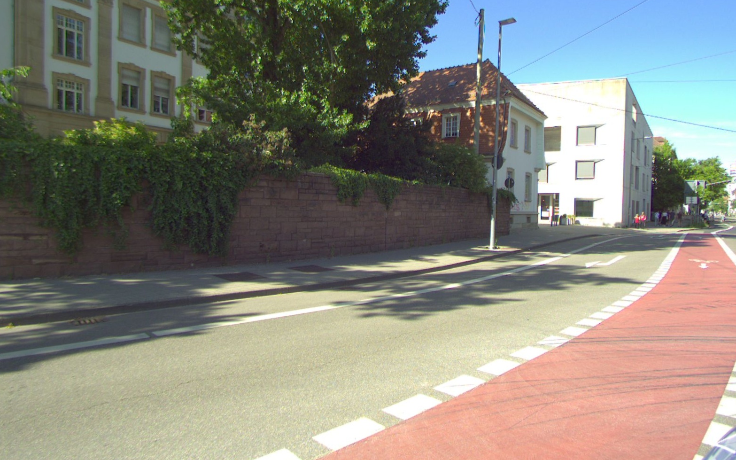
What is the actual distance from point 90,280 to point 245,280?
2863mm

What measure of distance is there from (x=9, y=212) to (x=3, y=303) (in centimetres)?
244

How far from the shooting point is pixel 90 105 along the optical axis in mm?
28098

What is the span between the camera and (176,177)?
1005 cm

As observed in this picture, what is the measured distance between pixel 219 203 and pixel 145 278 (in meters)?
2.37

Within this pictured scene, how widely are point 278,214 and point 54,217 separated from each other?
5074 millimetres

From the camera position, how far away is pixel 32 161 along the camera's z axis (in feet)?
28.2

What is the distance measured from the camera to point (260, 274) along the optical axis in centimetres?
1026

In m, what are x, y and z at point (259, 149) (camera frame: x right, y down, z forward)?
(-2.81, -2.00, 11.90)

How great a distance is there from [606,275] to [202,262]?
387 inches

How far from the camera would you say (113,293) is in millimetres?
7768

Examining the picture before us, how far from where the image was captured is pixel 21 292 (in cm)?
753

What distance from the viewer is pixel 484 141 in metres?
27.9

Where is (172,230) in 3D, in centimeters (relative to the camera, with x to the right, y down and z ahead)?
(-427, 2, 1010)

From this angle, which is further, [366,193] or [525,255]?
[525,255]

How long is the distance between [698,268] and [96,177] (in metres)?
15.1

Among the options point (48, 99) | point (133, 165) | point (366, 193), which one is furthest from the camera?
point (48, 99)

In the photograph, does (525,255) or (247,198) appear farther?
(525,255)

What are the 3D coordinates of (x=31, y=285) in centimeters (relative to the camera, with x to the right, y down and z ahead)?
(-590, 94, 806)

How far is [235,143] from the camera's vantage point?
38.1ft

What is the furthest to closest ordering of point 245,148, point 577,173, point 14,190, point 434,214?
point 577,173 > point 434,214 > point 245,148 > point 14,190

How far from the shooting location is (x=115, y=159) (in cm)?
934
